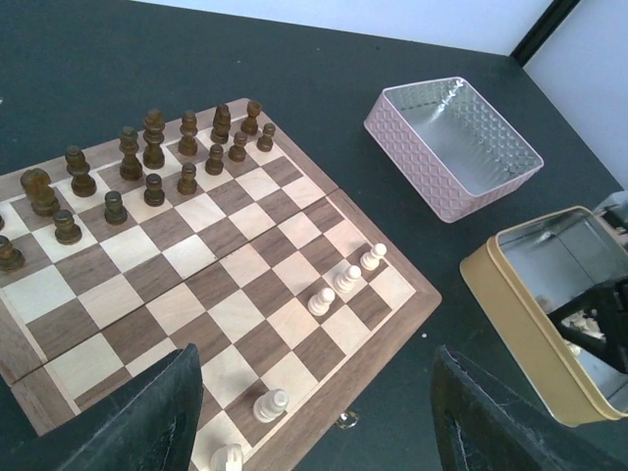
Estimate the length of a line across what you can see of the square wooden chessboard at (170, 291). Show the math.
Physical span ≈ 28.6 cm
Edge pixels: (43, 164), (317, 438)
Span in pixels = √((317 − 43)² + (438 − 164)²) = 387 px
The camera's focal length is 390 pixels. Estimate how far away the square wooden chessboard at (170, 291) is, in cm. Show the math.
Depth = focal length × physical span / span in pixels = 390 × 28.6 / 387 = 28.8 cm
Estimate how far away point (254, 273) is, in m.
0.30
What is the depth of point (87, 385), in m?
0.23
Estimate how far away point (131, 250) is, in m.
0.28
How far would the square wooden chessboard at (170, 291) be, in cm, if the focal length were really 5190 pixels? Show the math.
Depth = focal length × physical span / span in pixels = 5190 × 28.6 / 387 = 383.6 cm
